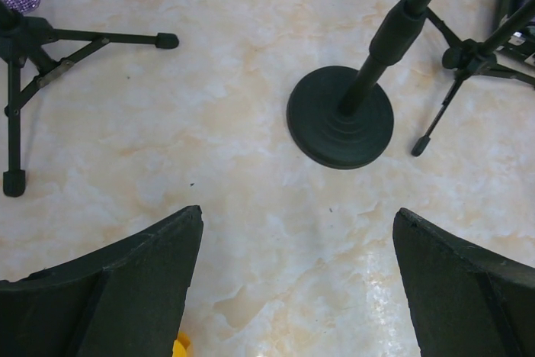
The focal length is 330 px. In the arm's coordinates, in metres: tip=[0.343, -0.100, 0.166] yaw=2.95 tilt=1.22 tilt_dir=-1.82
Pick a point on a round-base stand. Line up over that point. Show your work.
Round-base stand: at (344, 141)
Spot straight below the gripper: (267, 253)
Error right in the image ≈ 0.068 m
Error up in the image ≈ 0.103 m
Image right, in the arm's axes = (cos(yaw), sin(yaw)) = (cos(2.95), sin(2.95)) = (-0.982, 0.190)
Image up, in the arm's axes = (-sin(yaw), cos(yaw)) = (-0.190, -0.982)
Move = error right × image right + error up × image up = 0.068 × (-0.982, 0.190) + 0.103 × (-0.190, -0.982) = (-0.086, -0.088) m
Goal = tip + move = (0.343, -0.100) + (-0.086, -0.088) = (0.257, -0.188) m
Length of the move = √((-0.086)² + (-0.088)²) = 0.123 m
Lined up before moving (within 0.02 m)? 0.123 ≥ 0.02, so no
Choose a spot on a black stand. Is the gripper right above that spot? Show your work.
Black stand: at (18, 36)
Spot straight below the gripper: (267, 253)
Error right in the image ≈ -0.192 m
Error up in the image ≈ 0.141 m
Image right, in the arm's axes = (cos(yaw), sin(yaw)) = (cos(2.95), sin(2.95)) = (-0.982, 0.190)
Image up, in the arm's axes = (-sin(yaw), cos(yaw)) = (-0.190, -0.982)
Move = error right × image right + error up × image up = -0.192 × (-0.982, 0.190) + 0.141 × (-0.190, -0.982) = (0.162, -0.175) m
Goal = tip + move = (0.343, -0.100) + (0.162, -0.175) = (0.505, -0.275) m
Length of the move = √(0.162² + (-0.175)²) = 0.238 m
Lined up (within 0.02 m)? 0.238 ≥ 0.02, so no
